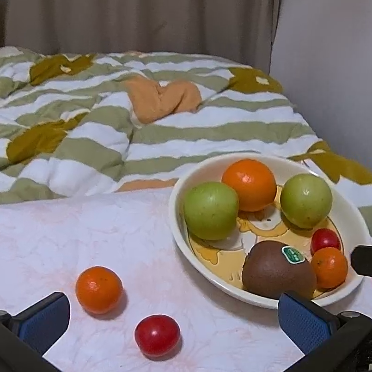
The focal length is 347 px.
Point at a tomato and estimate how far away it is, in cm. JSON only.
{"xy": [157, 335], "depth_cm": 23.5}
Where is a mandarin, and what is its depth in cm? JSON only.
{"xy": [99, 290], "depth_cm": 25.2}
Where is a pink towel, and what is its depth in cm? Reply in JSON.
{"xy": [13, 237], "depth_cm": 31.5}
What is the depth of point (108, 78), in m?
0.980
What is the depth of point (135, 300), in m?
0.279
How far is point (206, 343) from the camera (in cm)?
25.5
